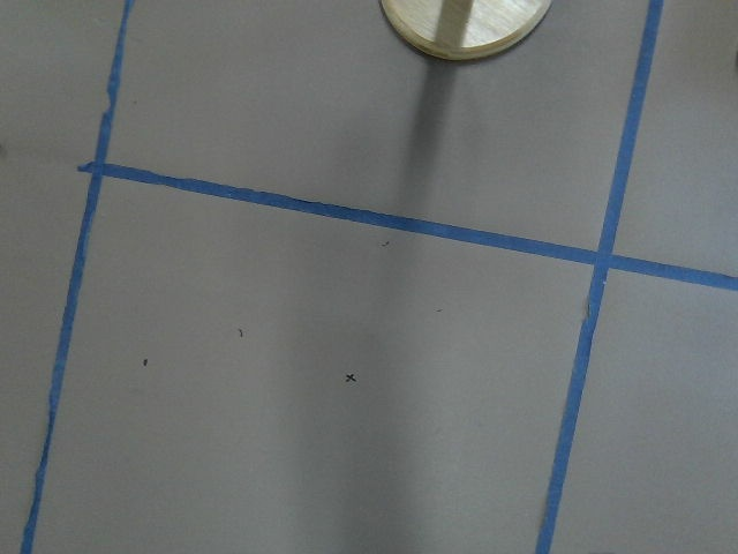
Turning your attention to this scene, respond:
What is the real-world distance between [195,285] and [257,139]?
12.6cm

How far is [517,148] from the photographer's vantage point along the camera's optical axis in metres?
0.40

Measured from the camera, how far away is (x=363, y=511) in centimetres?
41.0

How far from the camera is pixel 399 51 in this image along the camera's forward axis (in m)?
0.41

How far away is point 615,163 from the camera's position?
39.0 centimetres

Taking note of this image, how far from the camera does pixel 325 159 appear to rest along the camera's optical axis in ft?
1.35

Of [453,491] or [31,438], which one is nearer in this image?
[453,491]

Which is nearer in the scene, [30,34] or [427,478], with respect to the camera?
[427,478]

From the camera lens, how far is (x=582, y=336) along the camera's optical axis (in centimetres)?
39.3

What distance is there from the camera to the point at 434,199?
1.325ft

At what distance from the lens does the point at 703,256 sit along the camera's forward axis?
0.38 m

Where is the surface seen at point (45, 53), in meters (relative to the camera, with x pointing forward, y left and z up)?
(0.436, 0.267, 0.182)

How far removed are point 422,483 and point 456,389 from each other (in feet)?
0.25

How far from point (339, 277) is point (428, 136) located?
0.13 metres

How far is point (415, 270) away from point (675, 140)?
21.0cm

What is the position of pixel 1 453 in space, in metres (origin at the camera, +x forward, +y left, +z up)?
(0.441, 0.307, -0.148)

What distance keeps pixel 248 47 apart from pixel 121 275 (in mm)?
207

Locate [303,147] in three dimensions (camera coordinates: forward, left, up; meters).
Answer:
(0.414, 0.052, 0.099)

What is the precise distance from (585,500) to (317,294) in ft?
0.82

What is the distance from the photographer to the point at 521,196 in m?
0.40
